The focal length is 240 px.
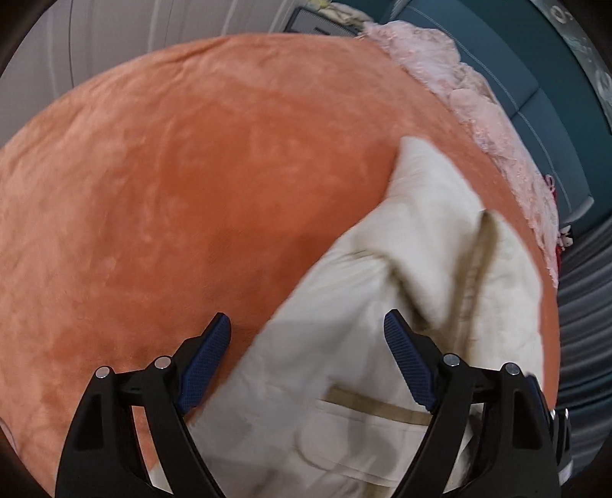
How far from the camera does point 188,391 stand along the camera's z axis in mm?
62

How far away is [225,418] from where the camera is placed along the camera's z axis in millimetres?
88

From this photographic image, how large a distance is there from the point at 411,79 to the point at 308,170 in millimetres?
808

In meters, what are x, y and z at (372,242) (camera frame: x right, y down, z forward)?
(0.043, -0.005, 0.145)

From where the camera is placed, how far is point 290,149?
7.27 inches

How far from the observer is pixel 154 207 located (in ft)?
0.382

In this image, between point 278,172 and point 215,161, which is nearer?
point 215,161

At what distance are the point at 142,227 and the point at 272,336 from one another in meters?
0.093

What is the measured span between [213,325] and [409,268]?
11.9cm

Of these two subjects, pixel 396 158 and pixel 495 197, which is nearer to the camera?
pixel 396 158

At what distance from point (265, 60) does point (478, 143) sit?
898 mm

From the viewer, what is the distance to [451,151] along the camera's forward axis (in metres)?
0.421

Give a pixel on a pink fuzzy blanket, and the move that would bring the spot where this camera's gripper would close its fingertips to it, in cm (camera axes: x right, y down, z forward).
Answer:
(478, 115), offset (74.2, -60.5, 53.7)

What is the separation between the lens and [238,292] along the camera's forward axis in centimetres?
12.3

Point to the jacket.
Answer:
(383, 307)

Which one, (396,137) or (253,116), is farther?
(396,137)

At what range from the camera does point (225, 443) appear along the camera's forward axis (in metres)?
0.082

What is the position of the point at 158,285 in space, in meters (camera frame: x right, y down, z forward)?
(-0.075, 0.018, 0.104)

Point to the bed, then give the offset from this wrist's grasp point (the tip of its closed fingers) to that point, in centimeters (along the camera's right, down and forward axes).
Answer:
(191, 172), offset (-7.3, -8.5, 0.5)

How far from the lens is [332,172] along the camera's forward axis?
0.197 meters
